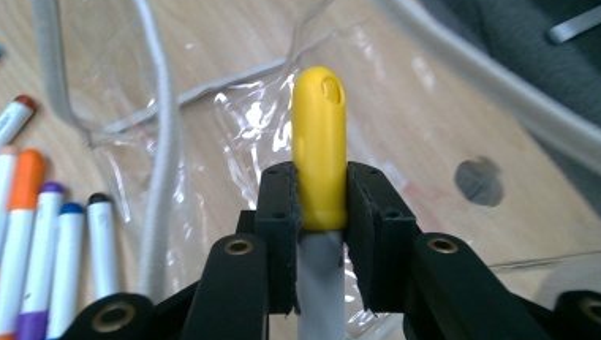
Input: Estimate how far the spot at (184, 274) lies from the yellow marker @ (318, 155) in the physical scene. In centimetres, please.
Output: 18.9 cm.
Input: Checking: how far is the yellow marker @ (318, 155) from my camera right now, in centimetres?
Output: 10.9 cm.
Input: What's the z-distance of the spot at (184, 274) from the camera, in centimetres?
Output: 25.2 cm.
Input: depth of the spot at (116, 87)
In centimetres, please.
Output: 28.9 cm.
